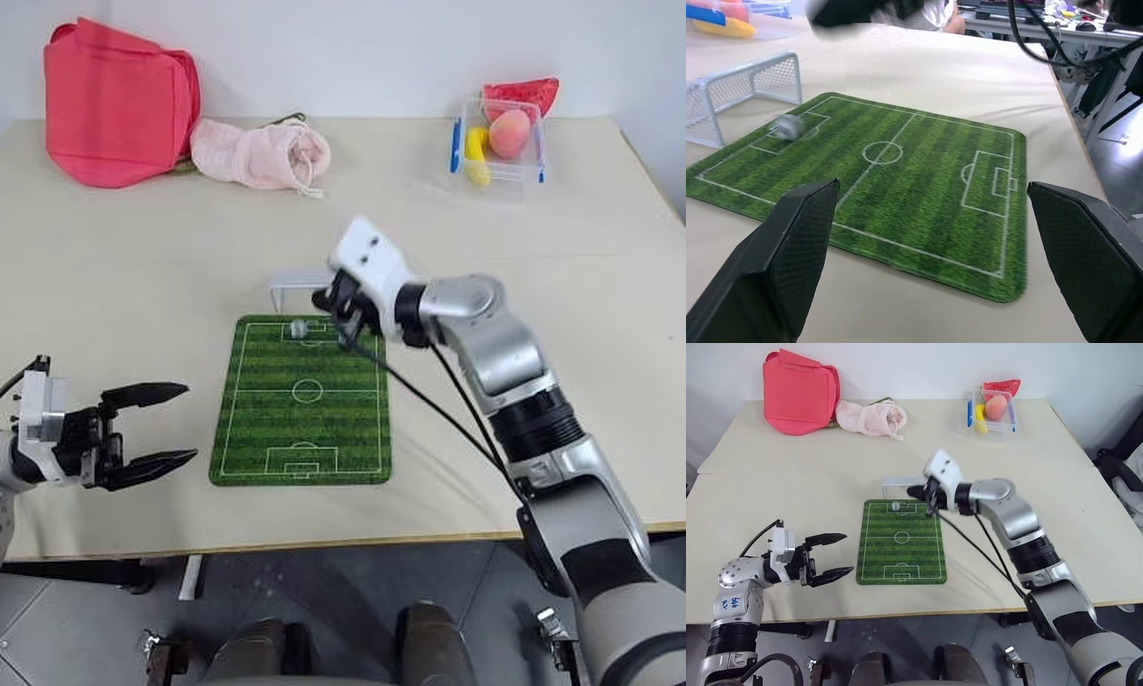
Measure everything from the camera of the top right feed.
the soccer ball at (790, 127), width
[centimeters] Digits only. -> 1.9
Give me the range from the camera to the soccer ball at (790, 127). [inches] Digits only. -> 9.6
